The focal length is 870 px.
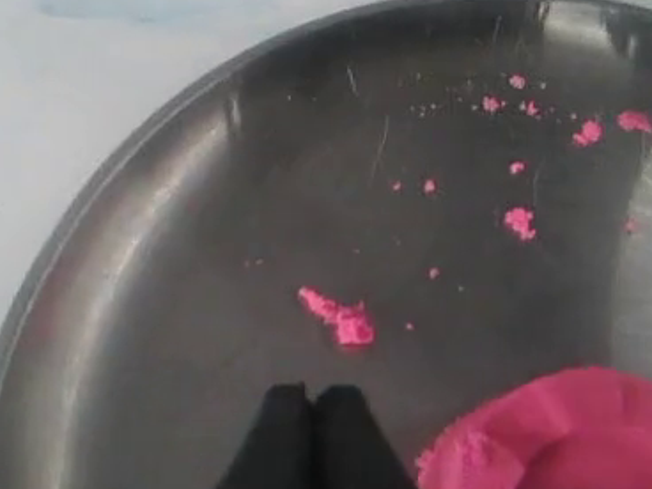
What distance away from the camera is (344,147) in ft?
0.72

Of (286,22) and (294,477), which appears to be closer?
(294,477)

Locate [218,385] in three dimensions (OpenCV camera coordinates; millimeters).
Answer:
(-23, 30, 185)

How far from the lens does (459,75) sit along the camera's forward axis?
0.23 metres

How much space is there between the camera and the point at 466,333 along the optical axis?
7.92 inches

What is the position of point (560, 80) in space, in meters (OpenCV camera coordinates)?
(0.064, -0.045, 0.240)

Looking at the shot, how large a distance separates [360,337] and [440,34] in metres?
0.09

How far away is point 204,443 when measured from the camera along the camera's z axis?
17.9cm

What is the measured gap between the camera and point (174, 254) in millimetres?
195

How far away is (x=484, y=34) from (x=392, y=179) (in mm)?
53

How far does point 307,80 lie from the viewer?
0.22m

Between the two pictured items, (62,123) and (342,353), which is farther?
(62,123)

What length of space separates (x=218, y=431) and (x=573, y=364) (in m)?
0.08

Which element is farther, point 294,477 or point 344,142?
point 344,142

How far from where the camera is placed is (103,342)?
0.598 ft

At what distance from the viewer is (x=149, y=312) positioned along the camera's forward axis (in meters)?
0.19
